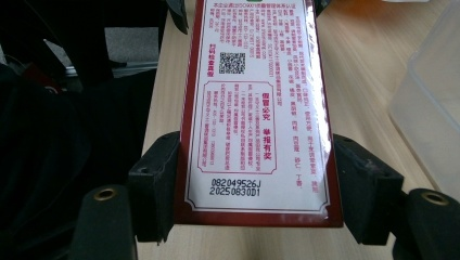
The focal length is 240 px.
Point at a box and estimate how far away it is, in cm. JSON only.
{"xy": [257, 174], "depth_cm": 7.7}
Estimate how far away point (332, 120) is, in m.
0.209
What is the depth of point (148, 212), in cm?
6.5
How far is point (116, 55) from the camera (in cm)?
129.2
